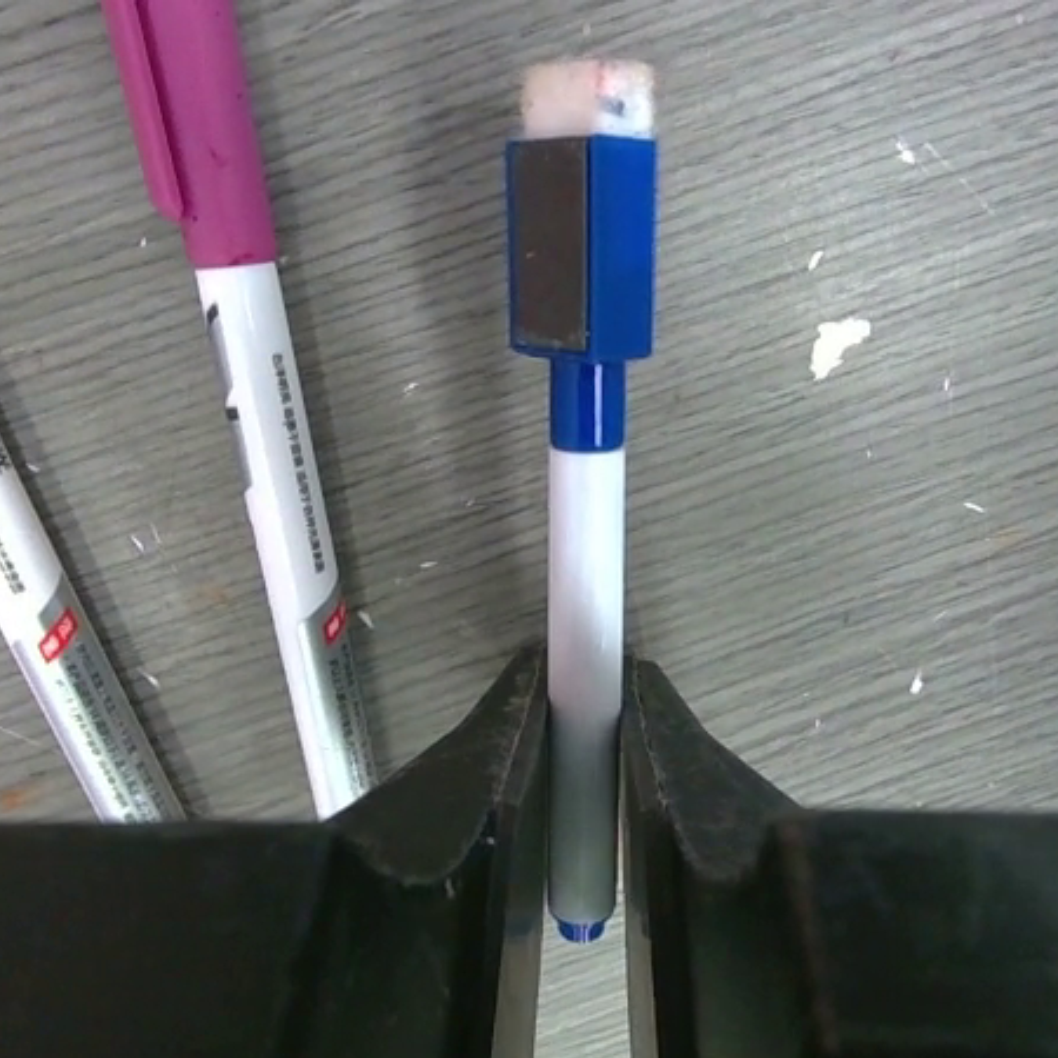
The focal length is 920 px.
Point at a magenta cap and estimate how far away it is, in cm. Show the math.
Location: (179, 57)
Endpoints: (136, 140), (252, 119)
Size in the image = sqrt((252 - 136)^2 + (140 - 119)^2) = 118 px
Actual size ≈ 1.3 cm
Depth = focal length * actual size / size in the image = 920 * 1.3 / 118 = 10.1 cm
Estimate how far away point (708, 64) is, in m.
0.121
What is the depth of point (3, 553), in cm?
12.2
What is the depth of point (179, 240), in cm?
12.0
